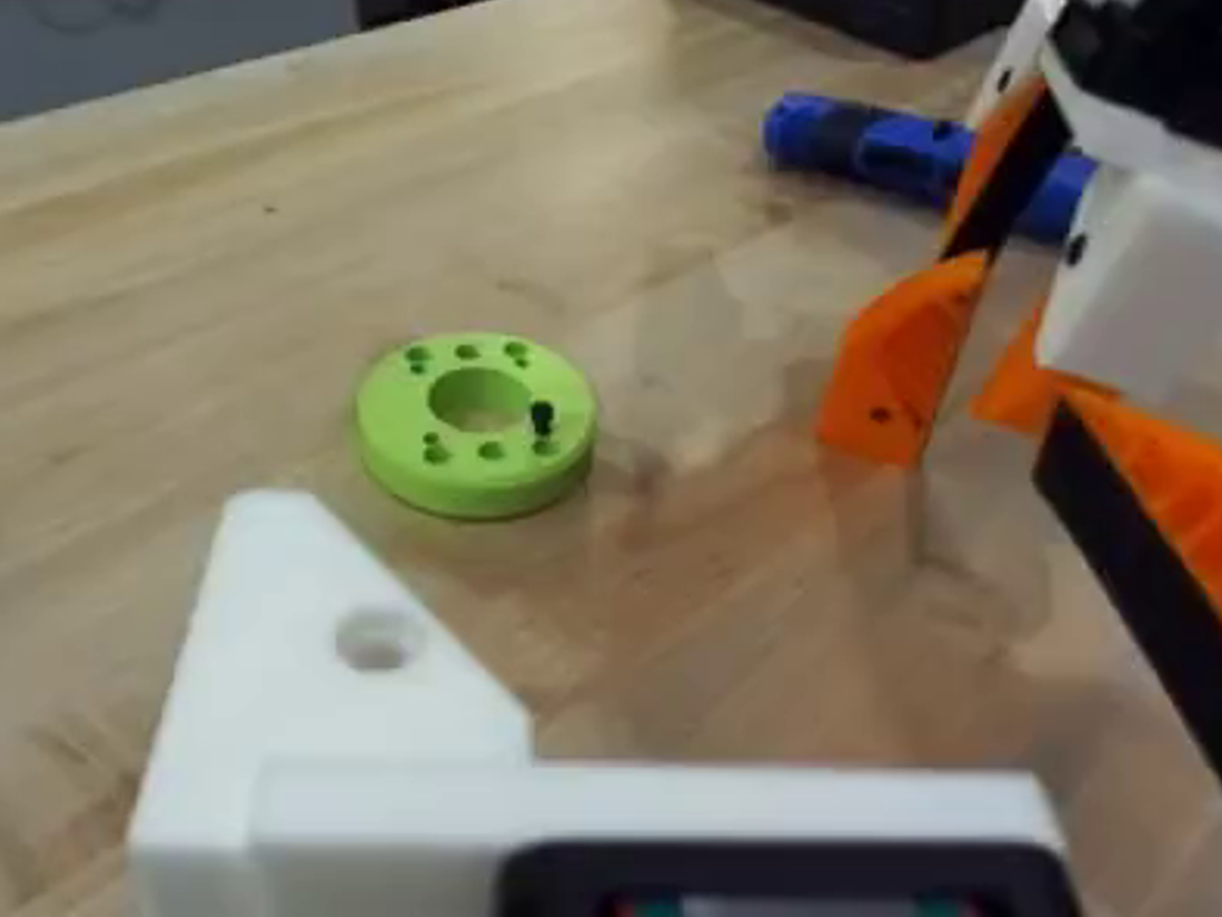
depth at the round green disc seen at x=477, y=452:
15.7 inches
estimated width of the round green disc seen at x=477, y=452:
3.4 inches
